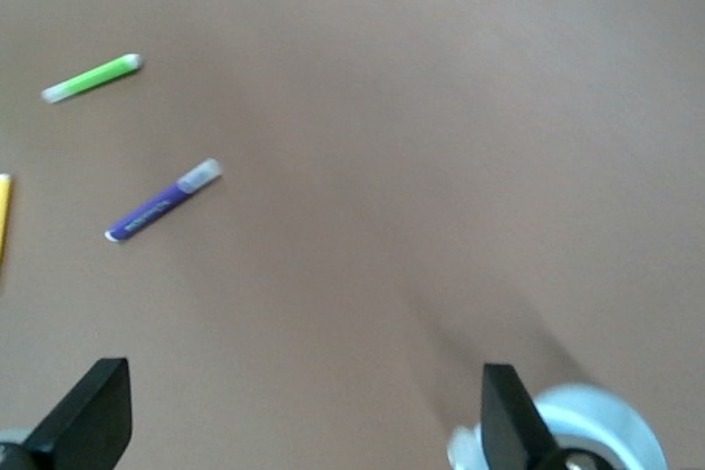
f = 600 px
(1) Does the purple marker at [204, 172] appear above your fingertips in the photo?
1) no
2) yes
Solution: 2
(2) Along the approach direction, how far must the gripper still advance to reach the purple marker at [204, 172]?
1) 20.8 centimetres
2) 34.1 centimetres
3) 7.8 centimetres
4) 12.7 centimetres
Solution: 2
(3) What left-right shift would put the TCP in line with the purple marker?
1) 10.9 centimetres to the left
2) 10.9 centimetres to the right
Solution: 1
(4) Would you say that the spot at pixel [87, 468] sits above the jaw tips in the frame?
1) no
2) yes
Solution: 1
